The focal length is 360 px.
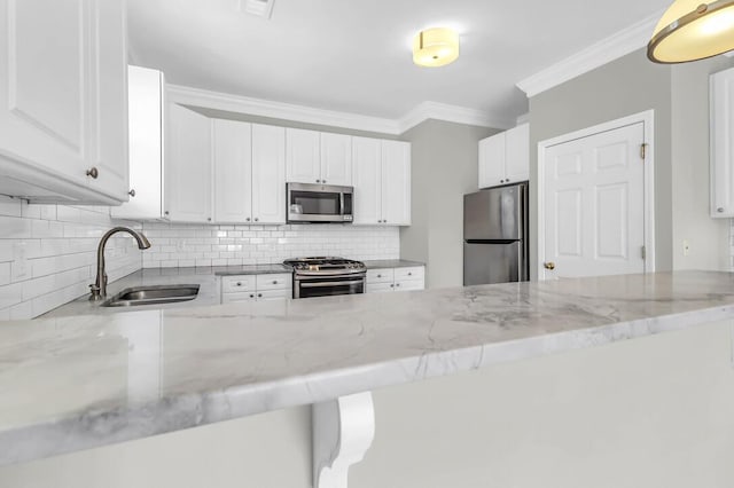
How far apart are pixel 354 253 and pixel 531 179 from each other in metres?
1.99

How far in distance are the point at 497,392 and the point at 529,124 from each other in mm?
3054

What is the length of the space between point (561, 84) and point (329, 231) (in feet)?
8.35

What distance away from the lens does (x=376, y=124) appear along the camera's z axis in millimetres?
4133

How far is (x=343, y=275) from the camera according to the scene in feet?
10.8

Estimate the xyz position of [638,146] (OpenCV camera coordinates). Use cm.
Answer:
(180, -65, 238)

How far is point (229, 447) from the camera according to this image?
54cm

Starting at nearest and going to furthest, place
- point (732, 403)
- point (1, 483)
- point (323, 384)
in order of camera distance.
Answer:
point (323, 384) < point (1, 483) < point (732, 403)

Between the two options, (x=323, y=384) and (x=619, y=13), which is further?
(x=619, y=13)

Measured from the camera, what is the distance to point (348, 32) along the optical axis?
244cm

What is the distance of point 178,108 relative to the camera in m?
2.86

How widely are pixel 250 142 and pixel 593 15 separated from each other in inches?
110

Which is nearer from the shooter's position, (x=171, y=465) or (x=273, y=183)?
(x=171, y=465)

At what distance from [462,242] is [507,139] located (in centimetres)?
113

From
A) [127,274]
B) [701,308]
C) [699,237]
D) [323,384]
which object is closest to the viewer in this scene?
[323,384]

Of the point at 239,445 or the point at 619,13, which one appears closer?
the point at 239,445

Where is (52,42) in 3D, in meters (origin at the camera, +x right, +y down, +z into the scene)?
(-0.74, -0.47, 0.84)

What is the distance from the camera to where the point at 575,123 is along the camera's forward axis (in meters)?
2.78

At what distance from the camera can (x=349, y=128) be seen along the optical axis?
13.1 feet

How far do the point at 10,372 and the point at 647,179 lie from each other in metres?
2.98

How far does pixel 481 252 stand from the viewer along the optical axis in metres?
3.59

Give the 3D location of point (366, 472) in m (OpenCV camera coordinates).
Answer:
(0.00, 0.39, 0.62)

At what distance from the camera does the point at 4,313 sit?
112cm
